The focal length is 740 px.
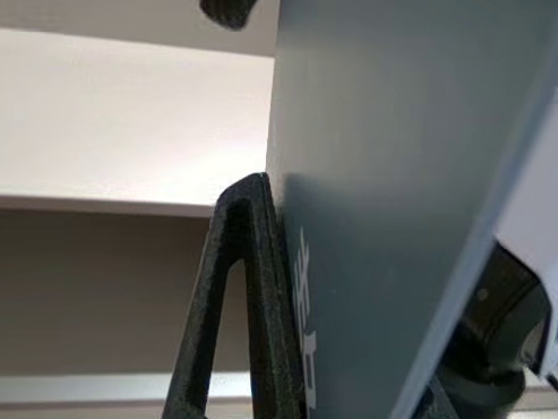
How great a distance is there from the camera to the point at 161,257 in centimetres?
129.9

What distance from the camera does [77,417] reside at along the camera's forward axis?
1008mm

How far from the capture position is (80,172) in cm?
85.6

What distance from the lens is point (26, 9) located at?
1.08 meters

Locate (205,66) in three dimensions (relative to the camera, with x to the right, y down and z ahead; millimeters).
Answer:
(-121, -228, 1183)

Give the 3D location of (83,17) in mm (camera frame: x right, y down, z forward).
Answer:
(-300, -292, 1106)

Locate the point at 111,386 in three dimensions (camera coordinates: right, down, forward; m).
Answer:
(-0.243, 0.256, 1.034)

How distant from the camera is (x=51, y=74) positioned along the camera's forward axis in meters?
1.02

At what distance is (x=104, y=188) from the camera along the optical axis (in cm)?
84.6

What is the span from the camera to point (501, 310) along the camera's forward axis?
1.311 feet

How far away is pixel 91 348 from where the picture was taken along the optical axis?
1.08 meters

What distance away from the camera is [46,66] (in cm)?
103.3
